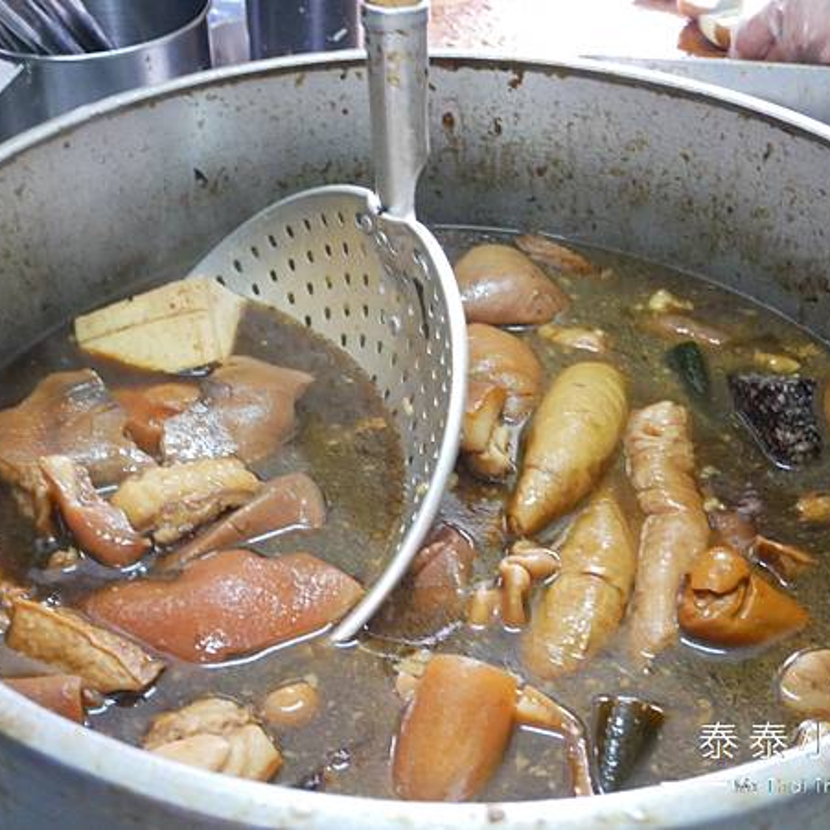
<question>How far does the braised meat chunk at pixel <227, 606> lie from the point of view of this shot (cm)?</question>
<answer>83.3 centimeters</answer>
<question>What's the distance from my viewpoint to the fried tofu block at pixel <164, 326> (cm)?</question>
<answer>98.0 centimeters</answer>
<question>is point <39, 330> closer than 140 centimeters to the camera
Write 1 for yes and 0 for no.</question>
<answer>1</answer>
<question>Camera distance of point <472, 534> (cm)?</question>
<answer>88.6 centimeters</answer>
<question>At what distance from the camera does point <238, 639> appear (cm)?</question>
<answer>82.9 centimeters</answer>
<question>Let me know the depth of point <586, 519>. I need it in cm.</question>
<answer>89.0 centimeters</answer>
